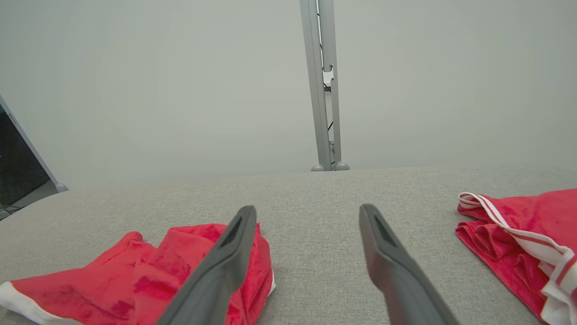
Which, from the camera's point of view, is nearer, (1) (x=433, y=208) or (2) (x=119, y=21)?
(1) (x=433, y=208)

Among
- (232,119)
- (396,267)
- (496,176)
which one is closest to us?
(396,267)

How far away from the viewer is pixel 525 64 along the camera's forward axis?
0.515m

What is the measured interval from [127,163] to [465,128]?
99.6 centimetres

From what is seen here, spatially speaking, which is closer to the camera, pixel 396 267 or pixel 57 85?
pixel 396 267

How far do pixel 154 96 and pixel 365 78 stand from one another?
1.864ft

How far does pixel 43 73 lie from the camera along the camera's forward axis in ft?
2.423

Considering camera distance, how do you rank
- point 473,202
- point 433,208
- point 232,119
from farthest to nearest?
point 232,119, point 433,208, point 473,202

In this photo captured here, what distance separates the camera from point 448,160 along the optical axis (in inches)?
25.82

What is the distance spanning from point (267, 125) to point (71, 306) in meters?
0.558

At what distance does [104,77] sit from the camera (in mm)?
722

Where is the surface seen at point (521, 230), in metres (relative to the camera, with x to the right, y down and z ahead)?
(0.196, 0.057, 0.197)

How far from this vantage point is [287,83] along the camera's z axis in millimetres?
653

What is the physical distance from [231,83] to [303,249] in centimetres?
53.1

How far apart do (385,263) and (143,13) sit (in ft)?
2.554

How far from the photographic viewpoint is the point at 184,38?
0.643m

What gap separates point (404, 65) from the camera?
57.6 cm

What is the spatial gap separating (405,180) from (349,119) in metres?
0.326

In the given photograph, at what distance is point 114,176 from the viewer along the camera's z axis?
2.881 ft

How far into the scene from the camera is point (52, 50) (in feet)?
2.312

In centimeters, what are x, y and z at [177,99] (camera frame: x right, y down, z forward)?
(-30.4, -17.3, 71.9)

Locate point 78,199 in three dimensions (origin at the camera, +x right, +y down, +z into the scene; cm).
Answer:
(-41.1, 7.4, 51.0)

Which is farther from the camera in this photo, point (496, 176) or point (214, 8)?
point (214, 8)
